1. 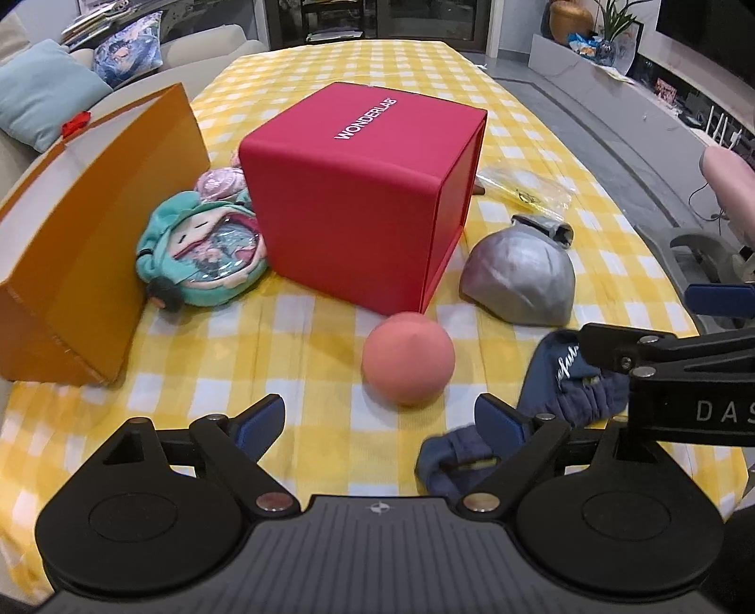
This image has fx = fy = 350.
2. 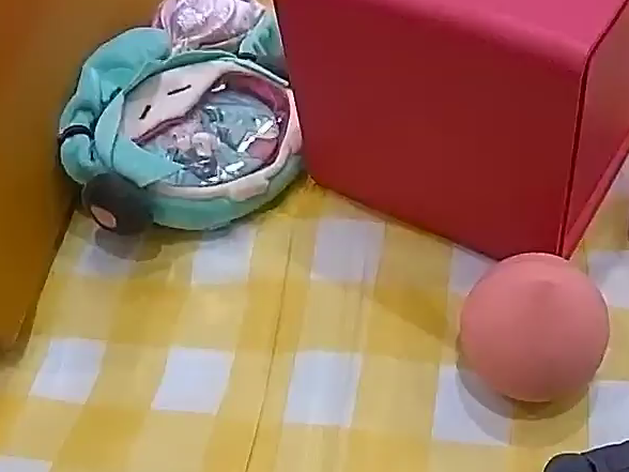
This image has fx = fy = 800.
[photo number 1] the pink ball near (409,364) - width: 5 centimetres
